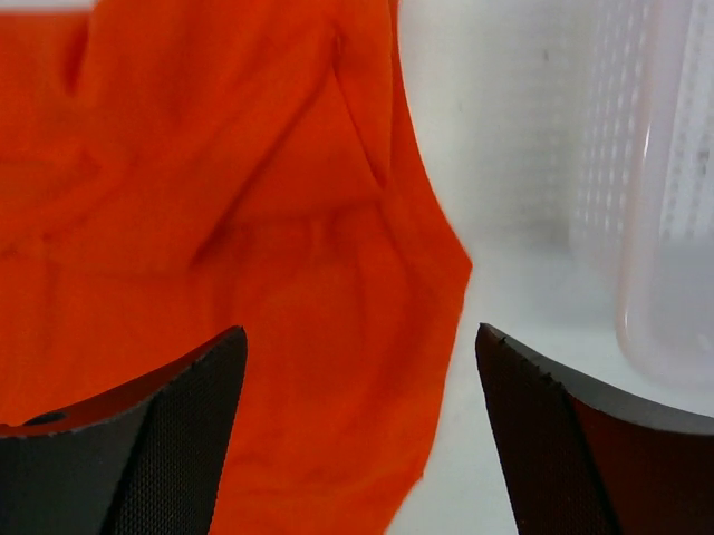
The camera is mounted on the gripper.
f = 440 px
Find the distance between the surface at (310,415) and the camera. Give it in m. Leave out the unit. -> 0.264
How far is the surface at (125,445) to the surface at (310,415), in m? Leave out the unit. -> 0.197
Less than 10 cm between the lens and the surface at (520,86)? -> nope
